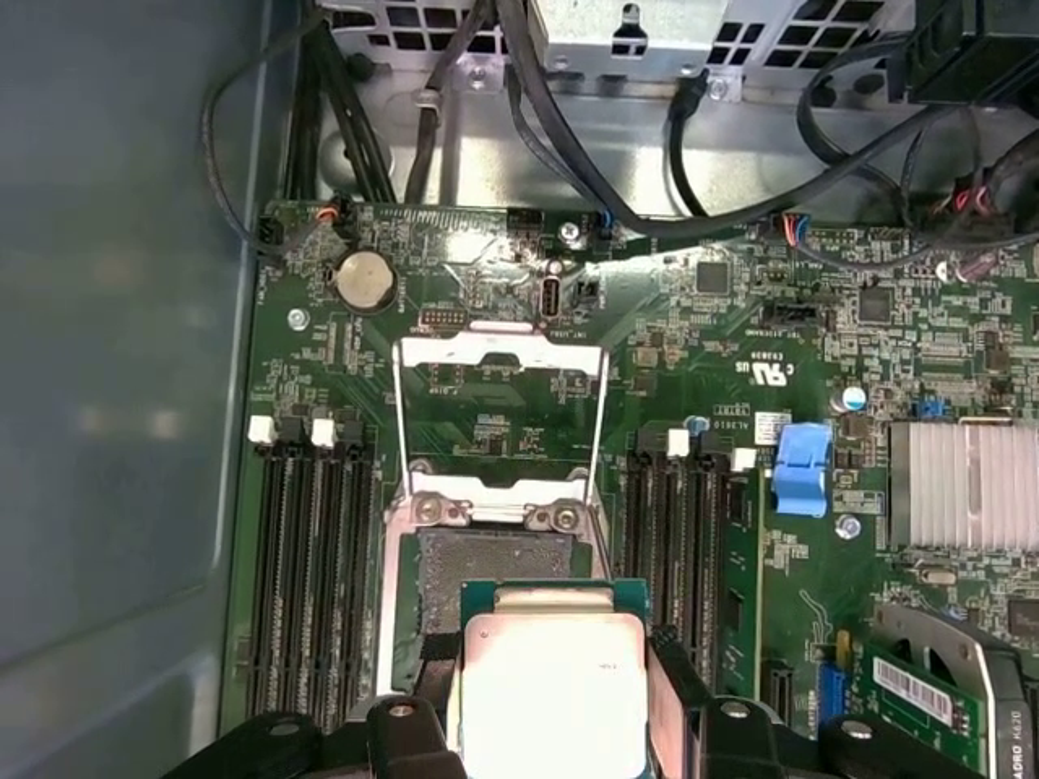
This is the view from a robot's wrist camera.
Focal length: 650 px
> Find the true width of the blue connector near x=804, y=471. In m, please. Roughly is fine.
0.02 metres
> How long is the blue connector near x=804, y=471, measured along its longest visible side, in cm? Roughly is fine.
3 centimetres
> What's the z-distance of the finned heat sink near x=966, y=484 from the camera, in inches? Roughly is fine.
8 inches
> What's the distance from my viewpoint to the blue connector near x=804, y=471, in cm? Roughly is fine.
22 centimetres
